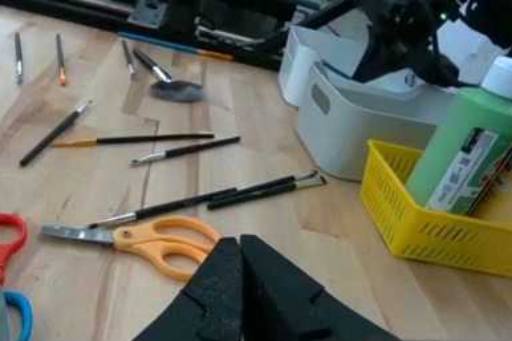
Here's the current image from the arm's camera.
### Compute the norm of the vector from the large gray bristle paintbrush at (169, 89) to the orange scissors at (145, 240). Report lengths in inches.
11 inches

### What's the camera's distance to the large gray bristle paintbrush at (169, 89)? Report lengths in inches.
21 inches

